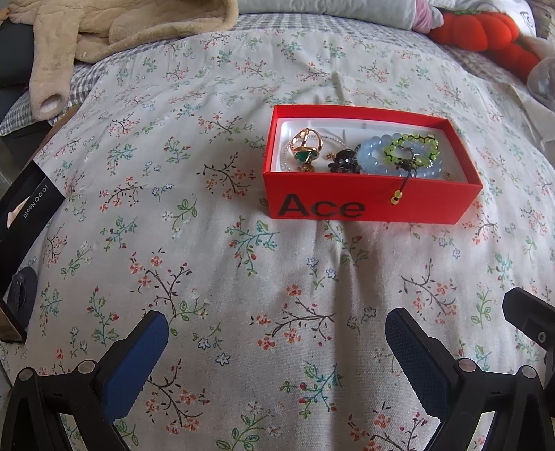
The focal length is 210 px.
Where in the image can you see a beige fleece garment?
[121,27]

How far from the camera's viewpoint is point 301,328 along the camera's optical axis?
17.4 cm

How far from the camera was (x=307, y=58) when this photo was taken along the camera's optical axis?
38.5cm

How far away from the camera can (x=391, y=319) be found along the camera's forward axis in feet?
0.341

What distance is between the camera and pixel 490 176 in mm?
237

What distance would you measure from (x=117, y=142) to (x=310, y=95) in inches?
11.08

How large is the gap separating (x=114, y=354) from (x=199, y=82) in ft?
1.490

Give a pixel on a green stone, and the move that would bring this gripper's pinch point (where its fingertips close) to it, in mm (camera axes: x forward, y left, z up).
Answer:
(303, 155), offset (73, -21, 99)

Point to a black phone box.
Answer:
(24, 207)

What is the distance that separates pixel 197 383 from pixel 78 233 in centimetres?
20.5

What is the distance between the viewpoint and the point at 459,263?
18.6 centimetres

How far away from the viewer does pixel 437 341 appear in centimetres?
7.6

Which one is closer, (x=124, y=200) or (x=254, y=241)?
(x=254, y=241)

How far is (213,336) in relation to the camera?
170 millimetres

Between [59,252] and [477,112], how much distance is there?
0.693 meters

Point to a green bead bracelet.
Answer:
[412, 149]

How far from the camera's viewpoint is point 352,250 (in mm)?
205

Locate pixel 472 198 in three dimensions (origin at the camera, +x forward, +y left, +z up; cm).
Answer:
(17.0, -16.6, 3.0)

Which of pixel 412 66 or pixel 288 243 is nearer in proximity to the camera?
pixel 288 243

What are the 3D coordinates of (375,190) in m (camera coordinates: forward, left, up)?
(0.180, -0.073, 0.032)

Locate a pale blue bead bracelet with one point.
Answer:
(375, 158)

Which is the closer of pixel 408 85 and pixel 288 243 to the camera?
pixel 288 243
